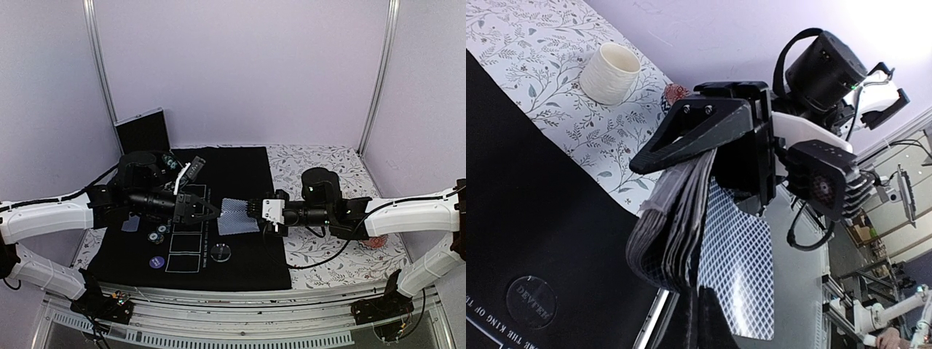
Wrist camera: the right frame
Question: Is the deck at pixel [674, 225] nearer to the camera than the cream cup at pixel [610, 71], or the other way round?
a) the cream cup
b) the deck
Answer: b

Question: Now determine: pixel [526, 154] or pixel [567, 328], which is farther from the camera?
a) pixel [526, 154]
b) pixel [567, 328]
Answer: a

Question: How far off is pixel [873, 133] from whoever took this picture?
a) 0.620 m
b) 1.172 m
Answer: a

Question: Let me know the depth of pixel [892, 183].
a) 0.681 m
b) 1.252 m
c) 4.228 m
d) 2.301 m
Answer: a

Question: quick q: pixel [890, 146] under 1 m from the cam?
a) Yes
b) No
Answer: a

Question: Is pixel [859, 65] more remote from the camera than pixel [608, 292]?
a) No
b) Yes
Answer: a

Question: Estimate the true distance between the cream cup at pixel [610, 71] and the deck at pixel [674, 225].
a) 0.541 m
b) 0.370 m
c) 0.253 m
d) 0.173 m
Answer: b

